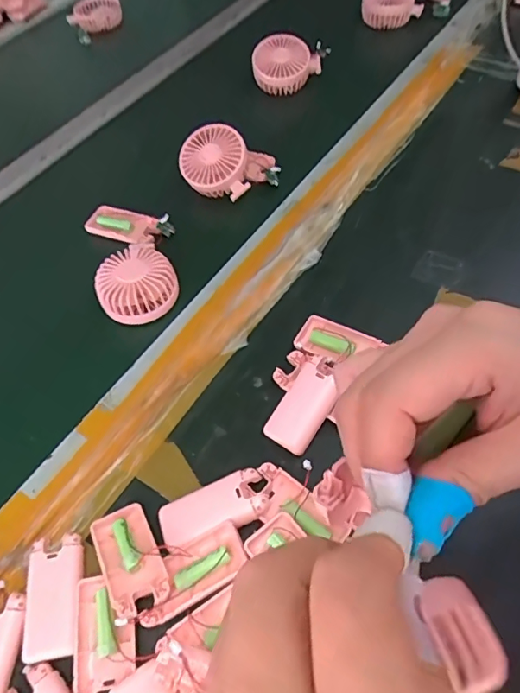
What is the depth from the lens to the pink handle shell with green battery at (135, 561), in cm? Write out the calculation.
Edges: (120, 509), (157, 605)
Real size across the line of sight: about 8.5 cm
Size in the image = sqrt((157 - 120)^2 + (605 - 509)^2) = 103 px
Focal length: about 500 px
Distance = focal length * real size / size in the image = 500 * 8.5 / 103 = 41.3 cm
